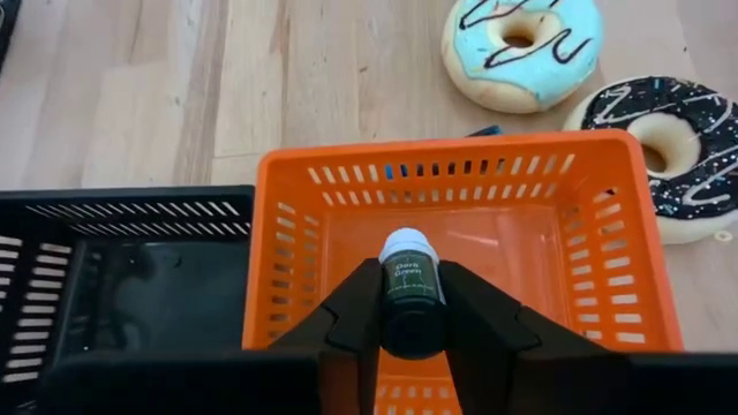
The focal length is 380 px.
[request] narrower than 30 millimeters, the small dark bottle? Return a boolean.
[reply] True
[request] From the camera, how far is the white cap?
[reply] 105 millimeters
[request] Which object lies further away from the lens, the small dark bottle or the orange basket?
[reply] The orange basket
